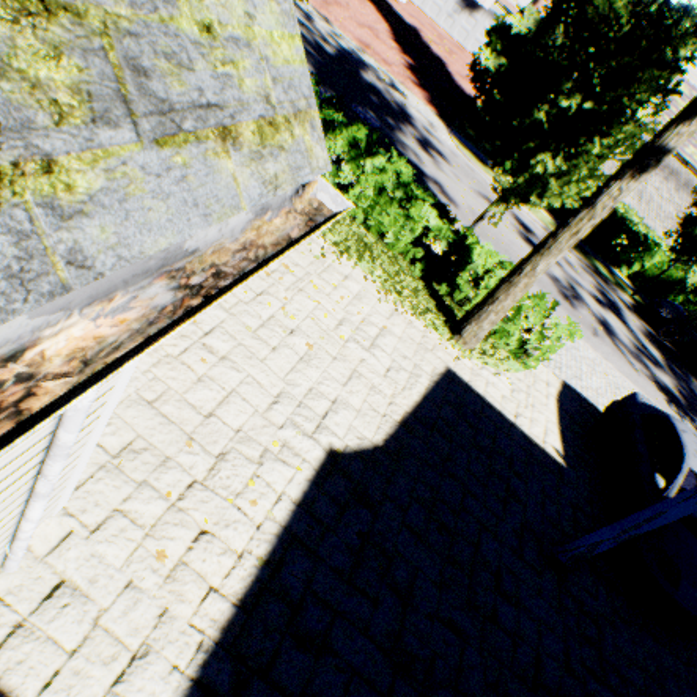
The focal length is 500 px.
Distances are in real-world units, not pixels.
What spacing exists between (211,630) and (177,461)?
5.40ft

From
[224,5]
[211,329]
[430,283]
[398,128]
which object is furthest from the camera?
[398,128]

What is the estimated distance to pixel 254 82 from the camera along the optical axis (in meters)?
2.06

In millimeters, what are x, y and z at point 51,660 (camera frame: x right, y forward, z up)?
(-2146, 3303, -2250)

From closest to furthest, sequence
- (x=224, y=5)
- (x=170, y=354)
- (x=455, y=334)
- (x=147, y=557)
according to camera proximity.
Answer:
(x=224, y=5)
(x=147, y=557)
(x=170, y=354)
(x=455, y=334)

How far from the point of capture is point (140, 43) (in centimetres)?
148

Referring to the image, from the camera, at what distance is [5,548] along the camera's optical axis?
336cm

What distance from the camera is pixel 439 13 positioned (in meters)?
42.1

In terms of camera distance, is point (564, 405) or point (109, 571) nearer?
point (109, 571)

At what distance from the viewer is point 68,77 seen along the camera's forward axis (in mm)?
1233

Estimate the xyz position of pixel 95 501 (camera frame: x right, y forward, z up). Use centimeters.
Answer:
(-226, 422, -136)

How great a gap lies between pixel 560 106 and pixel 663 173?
18.4 meters

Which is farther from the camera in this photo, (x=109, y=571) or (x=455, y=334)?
(x=455, y=334)

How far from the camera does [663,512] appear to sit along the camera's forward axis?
6786 millimetres

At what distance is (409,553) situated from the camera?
607cm

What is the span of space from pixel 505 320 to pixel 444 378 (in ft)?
9.84

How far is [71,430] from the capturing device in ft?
7.86

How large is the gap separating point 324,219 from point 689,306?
2792 centimetres

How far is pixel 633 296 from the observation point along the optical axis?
24283mm

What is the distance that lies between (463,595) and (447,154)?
18.9 m

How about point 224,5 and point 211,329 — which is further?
point 211,329

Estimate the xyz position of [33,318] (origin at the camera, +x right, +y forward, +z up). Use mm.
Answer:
(-803, 1222, 75)

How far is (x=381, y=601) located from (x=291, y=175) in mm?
4715
